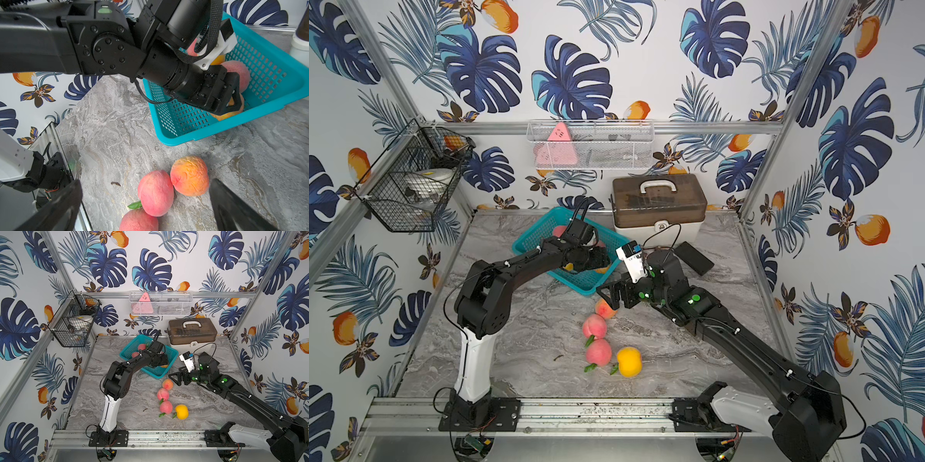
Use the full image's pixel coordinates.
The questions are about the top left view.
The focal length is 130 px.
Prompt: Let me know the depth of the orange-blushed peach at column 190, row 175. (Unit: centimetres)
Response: ~24.1 cm

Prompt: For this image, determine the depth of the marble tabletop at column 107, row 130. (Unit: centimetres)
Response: ~45.5 cm

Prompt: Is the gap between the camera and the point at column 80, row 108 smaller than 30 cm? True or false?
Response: false

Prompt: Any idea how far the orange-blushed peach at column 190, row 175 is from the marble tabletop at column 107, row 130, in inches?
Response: ~12.6 in

